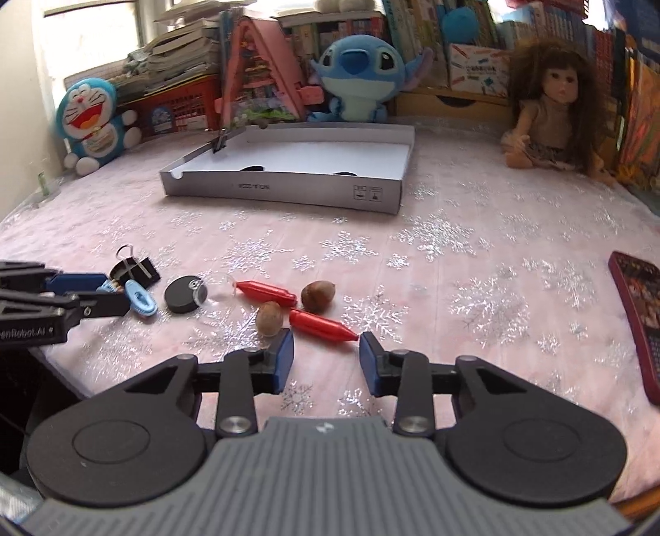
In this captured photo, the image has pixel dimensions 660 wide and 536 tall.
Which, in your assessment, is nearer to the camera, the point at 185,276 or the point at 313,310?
the point at 313,310

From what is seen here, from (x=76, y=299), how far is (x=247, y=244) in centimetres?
15.1

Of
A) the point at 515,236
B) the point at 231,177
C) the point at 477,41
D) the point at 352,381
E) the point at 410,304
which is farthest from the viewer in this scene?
the point at 477,41

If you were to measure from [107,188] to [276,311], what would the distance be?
470 mm

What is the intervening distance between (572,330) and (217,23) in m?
0.797

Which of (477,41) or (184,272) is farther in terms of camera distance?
(477,41)

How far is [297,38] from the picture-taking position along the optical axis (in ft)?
1.682

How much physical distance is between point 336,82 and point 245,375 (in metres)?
0.484

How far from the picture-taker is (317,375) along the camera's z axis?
0.161 meters

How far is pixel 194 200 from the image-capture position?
341 mm

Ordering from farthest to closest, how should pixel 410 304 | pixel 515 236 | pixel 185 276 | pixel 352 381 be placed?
pixel 515 236
pixel 185 276
pixel 410 304
pixel 352 381

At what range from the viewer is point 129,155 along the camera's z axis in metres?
0.603

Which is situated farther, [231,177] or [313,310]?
[231,177]

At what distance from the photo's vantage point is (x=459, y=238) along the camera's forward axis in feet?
0.820

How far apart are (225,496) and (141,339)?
0.600ft

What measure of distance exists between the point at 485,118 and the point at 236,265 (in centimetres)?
51.9

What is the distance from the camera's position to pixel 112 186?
43.9 centimetres

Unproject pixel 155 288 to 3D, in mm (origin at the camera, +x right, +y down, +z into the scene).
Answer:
(-139, 21, 222)

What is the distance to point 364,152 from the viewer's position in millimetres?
423

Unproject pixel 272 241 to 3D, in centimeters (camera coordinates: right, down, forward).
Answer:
(-4.7, -1.8, 26.2)

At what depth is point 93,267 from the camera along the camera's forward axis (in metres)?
0.252

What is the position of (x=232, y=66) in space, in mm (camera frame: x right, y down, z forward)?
(-167, -350, 448)

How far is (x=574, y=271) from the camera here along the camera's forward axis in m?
0.201
